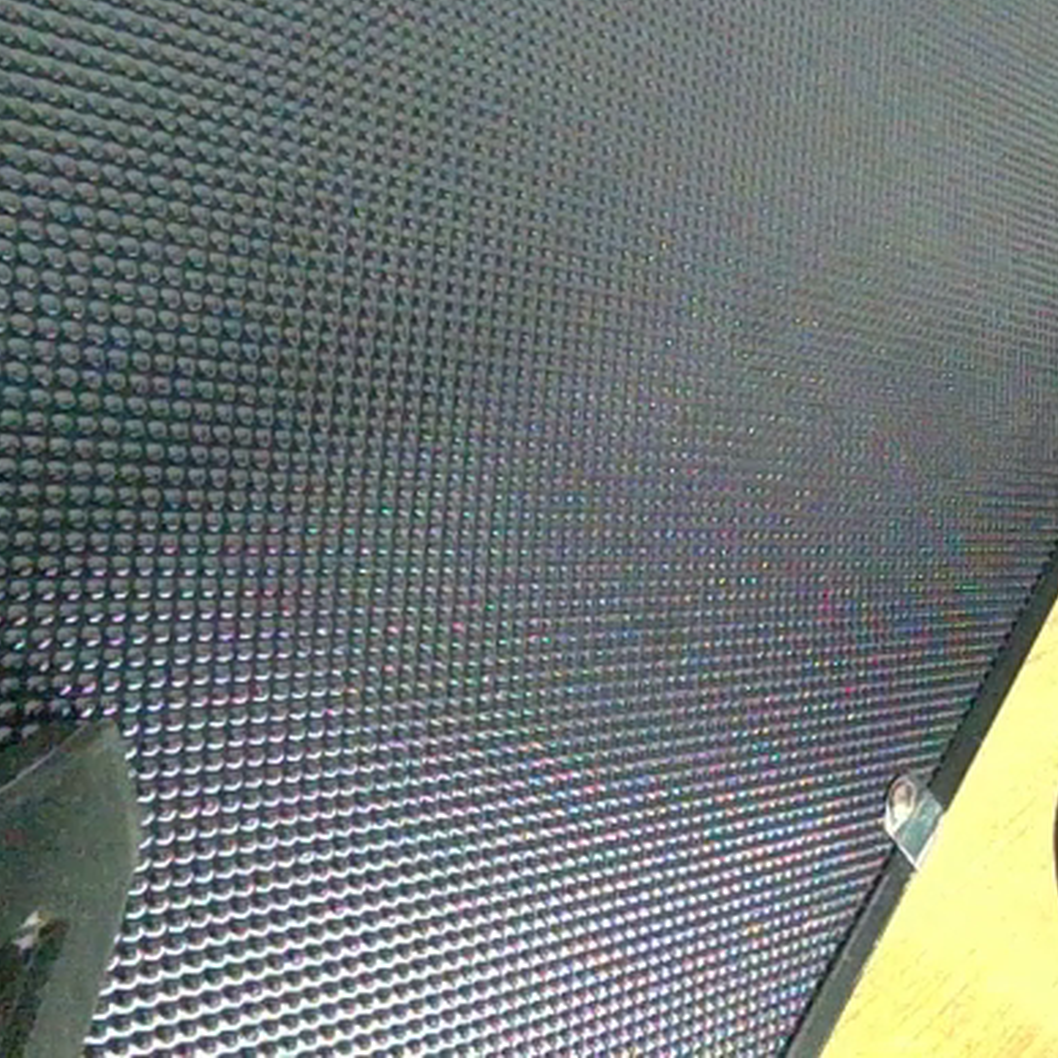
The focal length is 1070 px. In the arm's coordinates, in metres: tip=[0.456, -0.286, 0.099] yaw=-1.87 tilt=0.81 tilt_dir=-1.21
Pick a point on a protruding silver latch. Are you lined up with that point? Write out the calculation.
Protruding silver latch: pixel (912, 811)
Spot straight below the gripper: (381, 709)
Offset right in the image ≈ 0.105 m
Offset up in the image ≈ -0.034 m
Image right, in the arm's axes = (cos(yaw), sin(yaw)) = (cos(-1.87), sin(-1.87)) = (-0.295, -0.956)
Image up, in the arm's axes = (-sin(yaw), cos(yaw)) = (0.956, -0.295)
Move = offset right × image right + offset up × image up = 0.105 × (-0.295, -0.956) + (-0.034) × (0.956, -0.295) = (-0.063, -0.090) m
New position = tip + move = (0.456, -0.286) + (-0.063, -0.090) = (0.393, -0.376) m
Length of the move = √((-0.063)² + (-0.090)²) = 0.110 m
Lined up (within 0.02 m)? 0.110 ≥ 0.02, so no
